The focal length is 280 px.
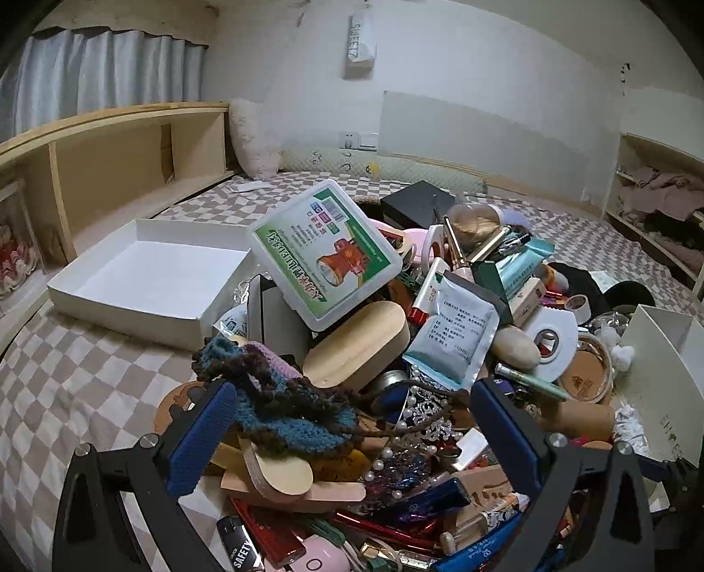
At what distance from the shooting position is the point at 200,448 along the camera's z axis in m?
0.07

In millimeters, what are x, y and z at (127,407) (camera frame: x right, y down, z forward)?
(-215, 112, 182)

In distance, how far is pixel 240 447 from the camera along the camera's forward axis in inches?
5.32

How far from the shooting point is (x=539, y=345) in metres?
0.23

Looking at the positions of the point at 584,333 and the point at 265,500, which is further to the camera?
the point at 584,333

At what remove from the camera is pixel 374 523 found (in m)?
0.13

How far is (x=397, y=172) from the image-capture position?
42.04 inches

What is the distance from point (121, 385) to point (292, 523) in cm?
21.7

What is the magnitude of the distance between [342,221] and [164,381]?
23.2 cm

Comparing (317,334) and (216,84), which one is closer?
(317,334)

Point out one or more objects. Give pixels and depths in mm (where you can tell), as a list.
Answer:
- checkered bed cover (73, 389)
- tall white container (662, 371)
- shallow white box (146, 276): 369 mm
- green-labelled plastic case (327, 249): 206 mm

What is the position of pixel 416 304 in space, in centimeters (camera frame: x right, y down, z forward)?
(5.9, 1.7, 25.1)

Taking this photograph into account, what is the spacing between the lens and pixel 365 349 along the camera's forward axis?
0.640 ft

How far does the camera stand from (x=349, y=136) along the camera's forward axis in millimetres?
1120

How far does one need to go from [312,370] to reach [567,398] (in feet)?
0.76

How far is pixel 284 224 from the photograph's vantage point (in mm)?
206

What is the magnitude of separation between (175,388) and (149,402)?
0.106 ft

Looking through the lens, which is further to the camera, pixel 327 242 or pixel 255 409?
pixel 327 242
